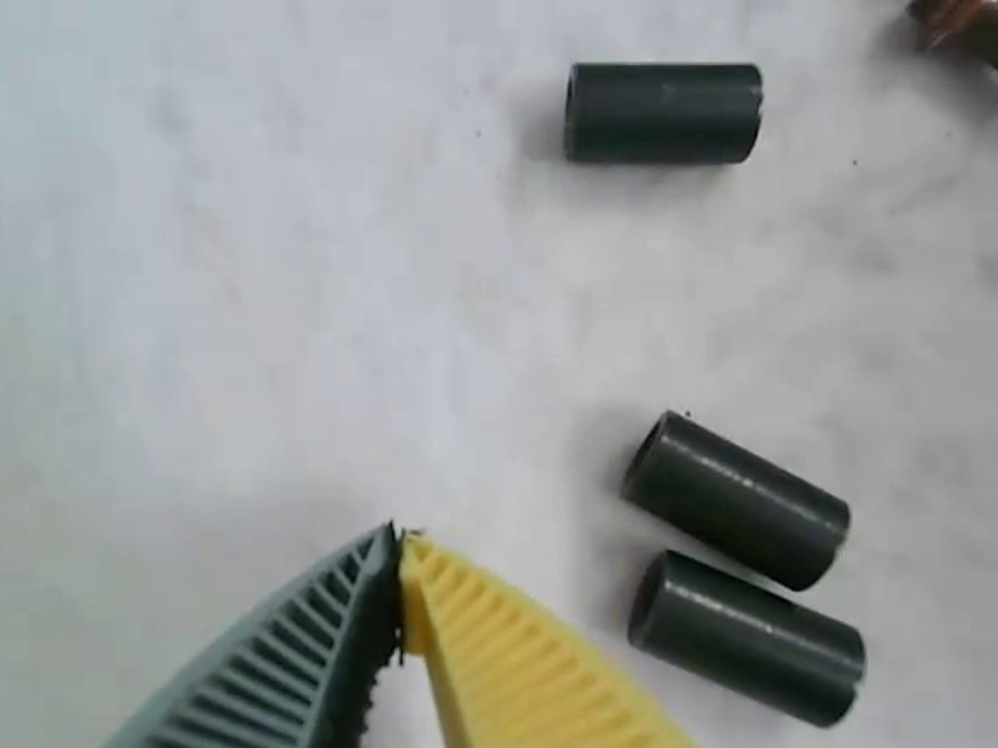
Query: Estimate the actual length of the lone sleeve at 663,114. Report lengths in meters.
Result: 0.036 meters
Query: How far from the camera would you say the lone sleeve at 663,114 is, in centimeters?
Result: 14.6 centimeters
